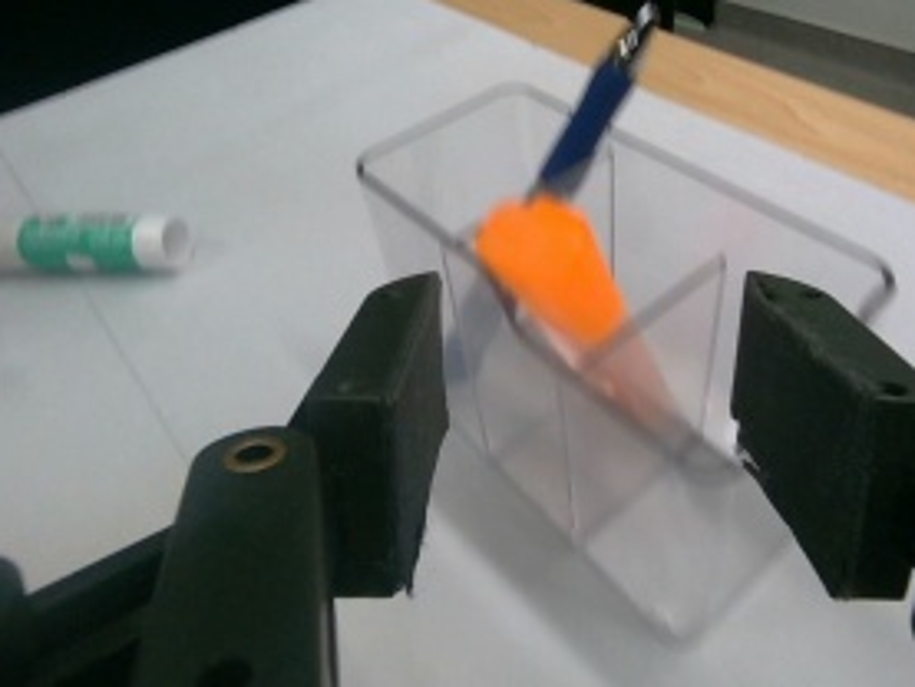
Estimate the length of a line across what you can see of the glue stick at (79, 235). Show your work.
True size ≈ 2.4 cm
Edge pixels: (79, 216), (79, 269)
Size in pixels = 269 − 216 = 53 px
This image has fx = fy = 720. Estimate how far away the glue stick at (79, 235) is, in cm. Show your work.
Distance from the camera = focal length × true size ÷ size in pixels = 720 × 2.4 ÷ 53 = 32.6 cm
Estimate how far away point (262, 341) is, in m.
0.294
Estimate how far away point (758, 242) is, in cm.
17.6
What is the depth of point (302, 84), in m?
0.455
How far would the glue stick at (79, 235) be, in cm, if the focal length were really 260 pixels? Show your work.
Distance from the camera = focal length × true size ÷ size in pixels = 260 × 2.4 ÷ 53 = 11.8 cm
